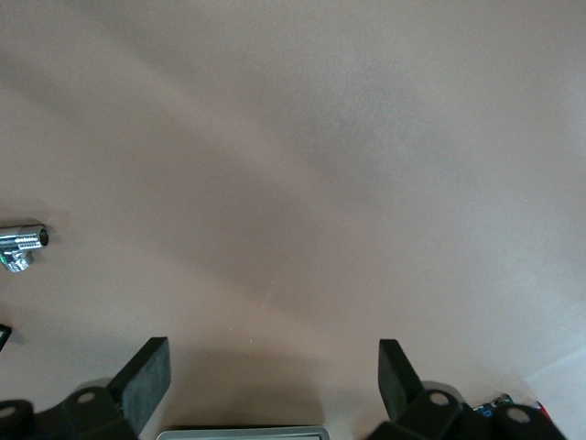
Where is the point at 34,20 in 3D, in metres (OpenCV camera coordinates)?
(-0.157, -0.122, 0.212)

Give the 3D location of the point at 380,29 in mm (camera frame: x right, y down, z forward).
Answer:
(59, -136, 247)

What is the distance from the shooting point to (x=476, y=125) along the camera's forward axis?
307 millimetres

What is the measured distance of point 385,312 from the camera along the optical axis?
448 mm

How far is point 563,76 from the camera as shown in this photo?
0.29 meters

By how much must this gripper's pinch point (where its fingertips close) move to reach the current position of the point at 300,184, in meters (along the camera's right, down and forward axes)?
(0.015, -0.097, 0.149)

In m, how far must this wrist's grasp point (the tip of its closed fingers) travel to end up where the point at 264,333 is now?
0.28

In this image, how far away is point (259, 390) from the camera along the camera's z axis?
51.0cm

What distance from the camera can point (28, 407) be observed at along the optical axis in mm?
99

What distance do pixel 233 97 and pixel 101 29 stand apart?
90mm

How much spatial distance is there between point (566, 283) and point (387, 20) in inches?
17.61

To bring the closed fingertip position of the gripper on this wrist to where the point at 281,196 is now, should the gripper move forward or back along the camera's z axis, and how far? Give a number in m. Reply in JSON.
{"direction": "forward", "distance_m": 0.153}

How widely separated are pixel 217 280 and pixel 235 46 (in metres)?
0.22

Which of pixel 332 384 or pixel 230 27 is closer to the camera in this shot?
pixel 230 27

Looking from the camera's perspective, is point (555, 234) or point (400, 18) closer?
point (400, 18)

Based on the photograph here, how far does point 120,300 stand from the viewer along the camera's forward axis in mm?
359

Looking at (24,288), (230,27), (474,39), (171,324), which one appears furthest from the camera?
(171,324)

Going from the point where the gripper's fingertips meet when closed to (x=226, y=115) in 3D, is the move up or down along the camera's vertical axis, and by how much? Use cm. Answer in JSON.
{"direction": "up", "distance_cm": 14.3}

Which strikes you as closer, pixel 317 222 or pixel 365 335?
pixel 317 222

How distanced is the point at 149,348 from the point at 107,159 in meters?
0.19

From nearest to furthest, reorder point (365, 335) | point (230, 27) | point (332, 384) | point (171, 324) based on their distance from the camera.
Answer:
1. point (230, 27)
2. point (171, 324)
3. point (365, 335)
4. point (332, 384)

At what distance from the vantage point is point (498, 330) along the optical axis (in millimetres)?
525

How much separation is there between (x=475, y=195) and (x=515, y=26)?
153mm

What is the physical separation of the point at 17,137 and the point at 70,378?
12.11 inches

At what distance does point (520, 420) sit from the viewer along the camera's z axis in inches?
3.68

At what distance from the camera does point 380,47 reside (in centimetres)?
25.5

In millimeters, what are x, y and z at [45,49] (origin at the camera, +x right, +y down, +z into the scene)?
(-157, -110, 221)
